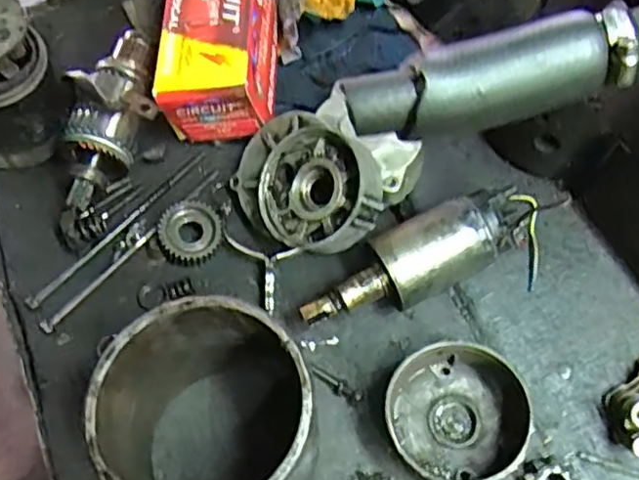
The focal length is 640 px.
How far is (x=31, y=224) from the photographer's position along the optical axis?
47.4 centimetres

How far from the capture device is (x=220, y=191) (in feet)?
1.585

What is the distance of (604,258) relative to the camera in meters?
0.445

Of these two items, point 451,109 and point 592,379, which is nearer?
point 451,109

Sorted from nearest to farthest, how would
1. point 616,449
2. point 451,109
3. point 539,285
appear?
point 451,109 → point 616,449 → point 539,285

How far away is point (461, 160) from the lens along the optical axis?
47.8 centimetres

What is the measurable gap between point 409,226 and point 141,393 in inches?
7.58

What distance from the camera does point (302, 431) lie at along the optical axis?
0.967 ft

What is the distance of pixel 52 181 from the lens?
1.613 ft

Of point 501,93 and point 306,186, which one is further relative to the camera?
point 306,186

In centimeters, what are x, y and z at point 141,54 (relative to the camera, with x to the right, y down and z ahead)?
(-13.8, -14.4, 49.6)

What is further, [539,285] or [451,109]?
[539,285]

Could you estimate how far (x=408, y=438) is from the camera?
392mm

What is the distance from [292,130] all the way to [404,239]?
0.107 m

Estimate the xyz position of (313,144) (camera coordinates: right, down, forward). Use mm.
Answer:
(-4, -65, 433)

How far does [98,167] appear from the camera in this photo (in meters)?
0.455

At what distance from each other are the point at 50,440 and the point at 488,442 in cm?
28.0

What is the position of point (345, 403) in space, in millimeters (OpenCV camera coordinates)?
(17, 106, 415)

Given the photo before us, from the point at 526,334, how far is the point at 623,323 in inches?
2.59

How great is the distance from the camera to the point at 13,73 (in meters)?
0.416

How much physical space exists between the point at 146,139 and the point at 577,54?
343mm

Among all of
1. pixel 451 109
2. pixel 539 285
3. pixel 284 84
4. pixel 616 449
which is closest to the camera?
pixel 451 109

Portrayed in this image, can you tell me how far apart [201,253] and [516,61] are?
28.1 centimetres
